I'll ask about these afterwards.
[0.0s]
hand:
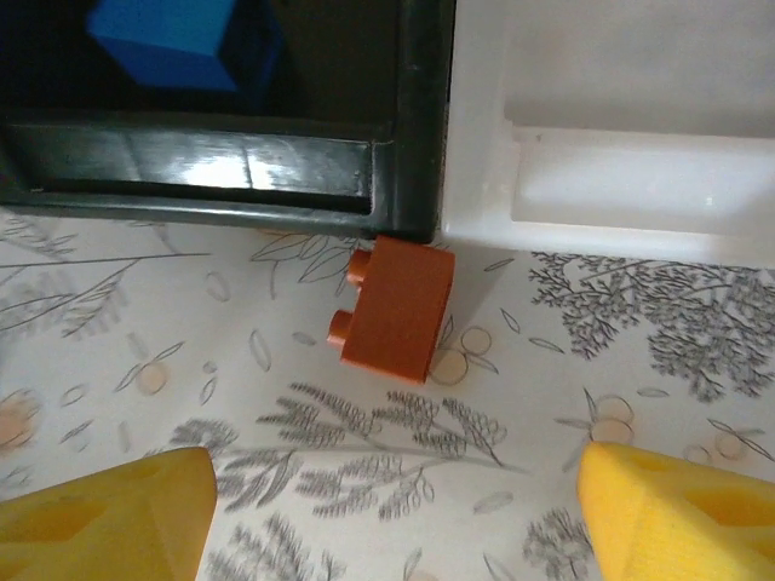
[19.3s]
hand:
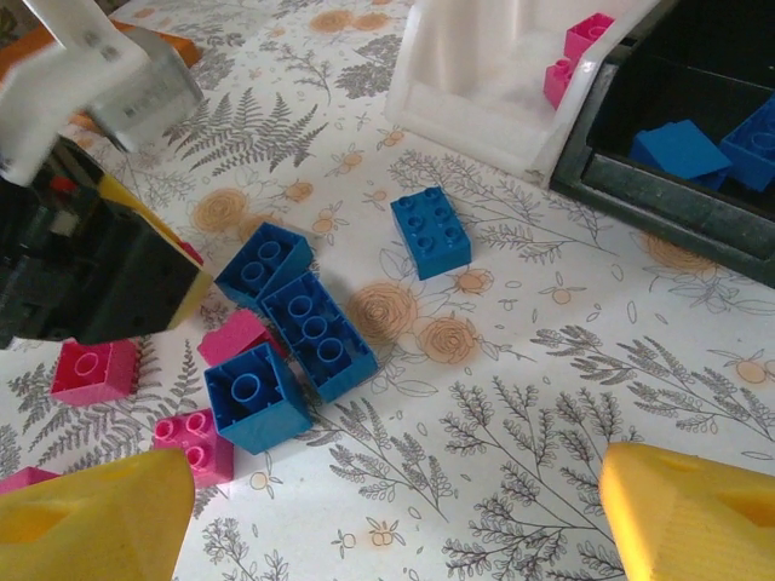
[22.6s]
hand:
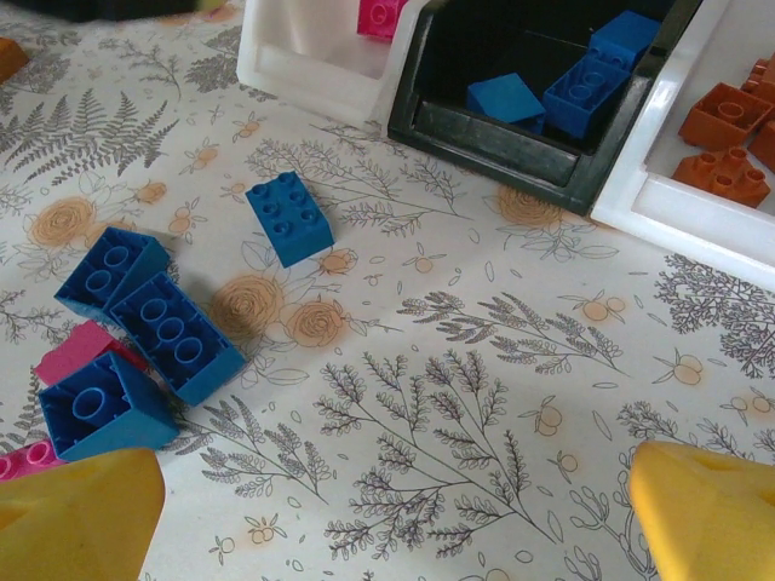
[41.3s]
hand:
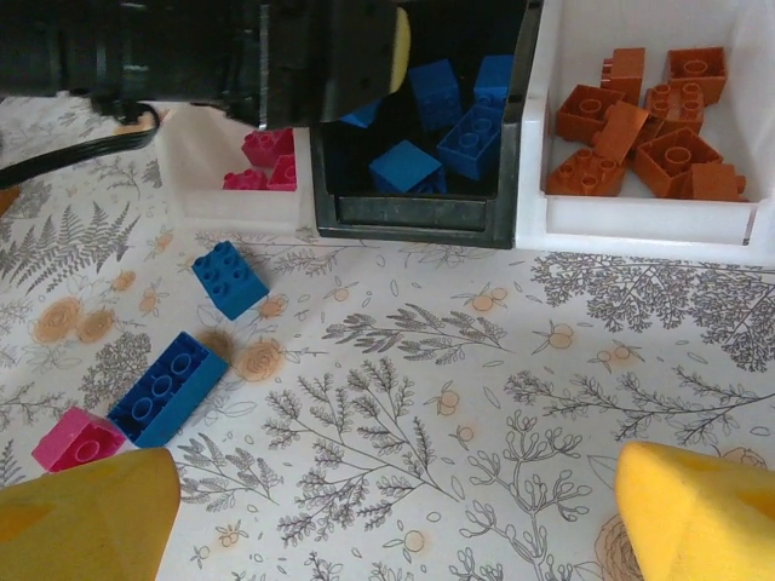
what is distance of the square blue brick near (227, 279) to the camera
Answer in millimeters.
310 millimeters
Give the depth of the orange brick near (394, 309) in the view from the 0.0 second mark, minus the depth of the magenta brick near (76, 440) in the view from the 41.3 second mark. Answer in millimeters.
-142 millimeters
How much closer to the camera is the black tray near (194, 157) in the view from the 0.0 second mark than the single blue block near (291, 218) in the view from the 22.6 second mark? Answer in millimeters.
144 millimeters
